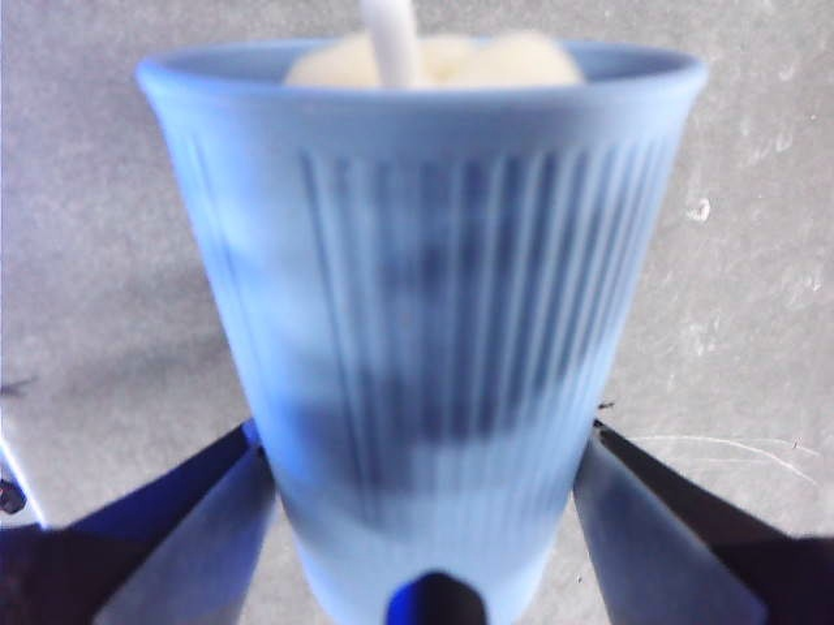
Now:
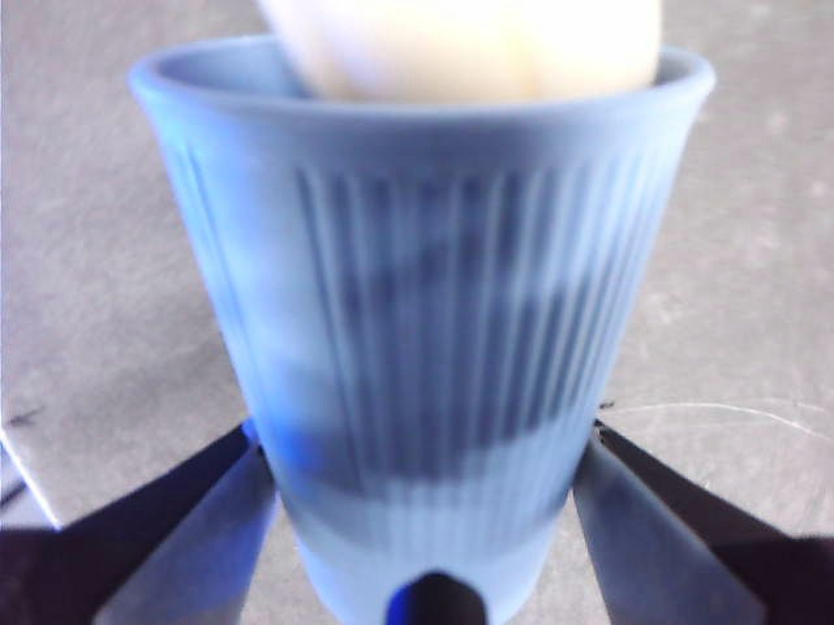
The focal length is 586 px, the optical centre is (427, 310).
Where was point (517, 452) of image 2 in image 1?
moved
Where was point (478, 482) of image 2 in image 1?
moved
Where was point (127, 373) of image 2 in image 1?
[135, 349]
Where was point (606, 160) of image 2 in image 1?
moved
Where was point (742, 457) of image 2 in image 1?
[734, 493]
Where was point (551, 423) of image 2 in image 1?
moved
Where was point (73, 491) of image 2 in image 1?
[58, 471]
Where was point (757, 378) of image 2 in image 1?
[768, 418]
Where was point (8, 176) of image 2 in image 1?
[28, 107]
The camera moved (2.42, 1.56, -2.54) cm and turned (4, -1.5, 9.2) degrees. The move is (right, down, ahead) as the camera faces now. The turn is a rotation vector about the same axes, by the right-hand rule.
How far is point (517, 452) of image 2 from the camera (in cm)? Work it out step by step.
Same point in image 1: it moved, so can't triangulate
Depth ≈ 8.5 cm
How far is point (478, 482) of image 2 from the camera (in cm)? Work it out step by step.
Same point in image 1: it moved, so can't triangulate
Depth ≈ 8.7 cm
